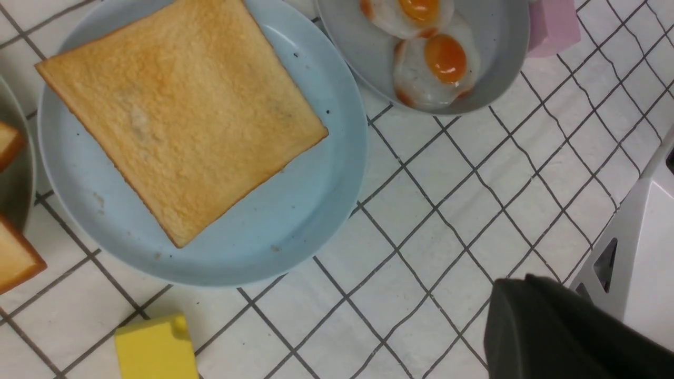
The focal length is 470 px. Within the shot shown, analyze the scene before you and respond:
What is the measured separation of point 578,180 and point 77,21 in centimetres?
38.9

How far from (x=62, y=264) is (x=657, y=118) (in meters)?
0.51

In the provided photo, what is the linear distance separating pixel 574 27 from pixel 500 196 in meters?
0.15

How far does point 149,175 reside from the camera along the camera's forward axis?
10.09 inches

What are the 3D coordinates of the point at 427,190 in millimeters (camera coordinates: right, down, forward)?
(64, -3, 351)

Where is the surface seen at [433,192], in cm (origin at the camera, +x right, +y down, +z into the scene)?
(6.9, -0.2, 35.3)

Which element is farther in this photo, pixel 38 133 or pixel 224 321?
pixel 224 321

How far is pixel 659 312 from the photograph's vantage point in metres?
0.50

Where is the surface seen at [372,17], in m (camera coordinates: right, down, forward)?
(0.024, -0.130, 0.347)

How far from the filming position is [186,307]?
10.82 inches

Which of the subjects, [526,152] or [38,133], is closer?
[38,133]

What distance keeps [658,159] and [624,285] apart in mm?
135

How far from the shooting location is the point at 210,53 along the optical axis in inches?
10.86

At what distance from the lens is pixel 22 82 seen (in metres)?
0.26

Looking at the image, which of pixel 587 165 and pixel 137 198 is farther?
pixel 587 165

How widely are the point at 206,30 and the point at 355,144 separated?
0.381 ft

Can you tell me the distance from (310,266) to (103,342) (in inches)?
4.88

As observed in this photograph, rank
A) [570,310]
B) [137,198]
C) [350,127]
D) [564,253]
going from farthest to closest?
[564,253] → [350,127] → [137,198] → [570,310]

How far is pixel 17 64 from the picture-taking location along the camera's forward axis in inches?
10.28

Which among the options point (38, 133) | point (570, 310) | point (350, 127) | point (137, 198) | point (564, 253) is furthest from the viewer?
point (564, 253)

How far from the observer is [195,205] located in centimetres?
26.7

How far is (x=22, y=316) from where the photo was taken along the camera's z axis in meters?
0.24

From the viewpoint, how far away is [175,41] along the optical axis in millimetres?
266
